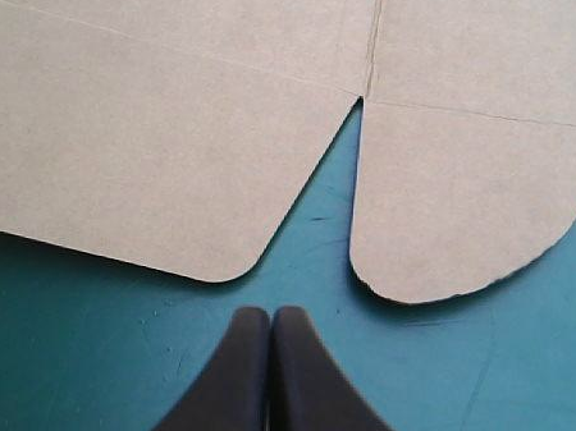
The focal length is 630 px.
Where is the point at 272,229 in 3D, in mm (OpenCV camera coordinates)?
(-6, 5, 246)

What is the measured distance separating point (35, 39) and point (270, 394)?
244 millimetres

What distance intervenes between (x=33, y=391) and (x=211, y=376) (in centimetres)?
15.3

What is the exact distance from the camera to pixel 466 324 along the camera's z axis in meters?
0.231

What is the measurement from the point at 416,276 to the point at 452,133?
0.224ft

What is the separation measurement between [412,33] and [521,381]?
6.26 inches

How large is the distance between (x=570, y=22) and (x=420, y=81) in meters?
0.078

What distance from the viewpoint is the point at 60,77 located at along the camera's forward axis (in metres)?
0.278

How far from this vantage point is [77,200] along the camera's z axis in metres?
0.250

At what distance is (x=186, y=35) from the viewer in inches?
11.46

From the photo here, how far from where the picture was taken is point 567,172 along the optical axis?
0.260m

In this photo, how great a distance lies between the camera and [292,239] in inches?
9.67

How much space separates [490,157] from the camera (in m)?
0.263

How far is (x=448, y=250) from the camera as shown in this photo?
0.800 feet

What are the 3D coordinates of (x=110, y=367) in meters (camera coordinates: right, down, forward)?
(-0.062, 0.053, 0.223)

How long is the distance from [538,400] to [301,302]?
8.5 centimetres

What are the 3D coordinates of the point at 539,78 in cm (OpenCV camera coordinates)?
(11.0, -6.0, 28.1)

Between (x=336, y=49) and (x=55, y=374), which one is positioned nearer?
(x=55, y=374)

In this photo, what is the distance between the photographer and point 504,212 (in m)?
0.251
